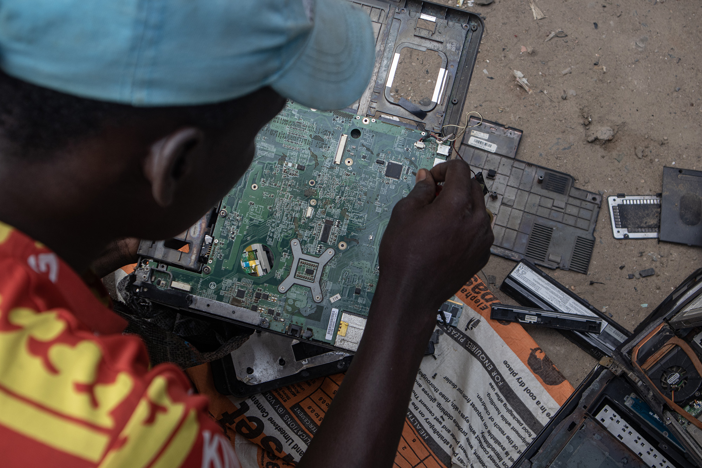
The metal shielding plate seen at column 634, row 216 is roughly 69 mm across.
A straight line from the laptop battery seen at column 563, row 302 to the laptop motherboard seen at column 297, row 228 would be 392 mm long.
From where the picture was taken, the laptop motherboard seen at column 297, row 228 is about 483 mm away.
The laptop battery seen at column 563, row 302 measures 52 mm across.
